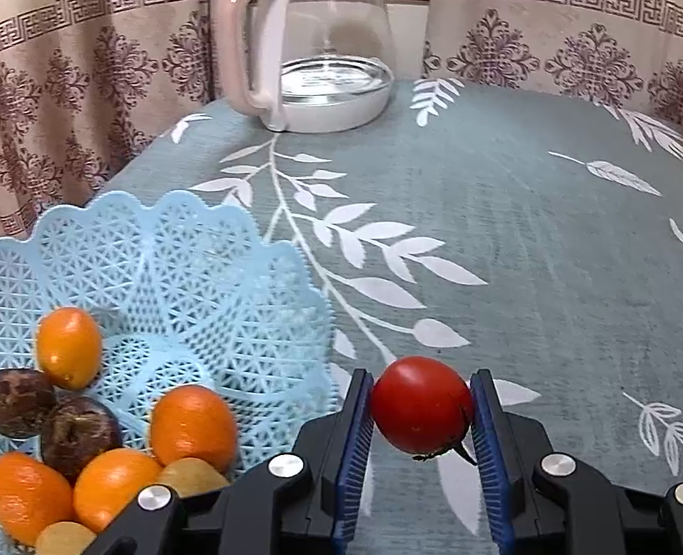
(1) Need depth of the spot at pixel 603,339 from the camera. Report lengths in centimetres. Say it as you would aloud.
Solution: twenty-one centimetres
(2) The spot at pixel 141,461 and the spot at pixel 369,65: which one is nearer to the camera?
Solution: the spot at pixel 141,461
(3) Is the spot at pixel 498,71 less than 100 centimetres out from the lens? Reply YES or NO.
Solution: YES
(4) Roughly how far is the spot at pixel 369,65 from the spot at pixel 498,71 in the actual scene in centimetres? Say it as you would aloud.
Solution: twenty-two centimetres
(5) How far off is the spot at pixel 638,402 from whoever took this picture in centimetres? Say it as you would aloud.
Solution: eighteen centimetres
(6) Give an estimate of the distance between the spot at pixel 648,37 and the spot at pixel 638,402. Report lengths in centimetres. Say it as you would aloud.
Solution: fifty-three centimetres
(7) Please report the distance between the lens and the spot at pixel 648,37. Report lengths in centimetres. Say it as you would aloud.
Solution: forty-three centimetres
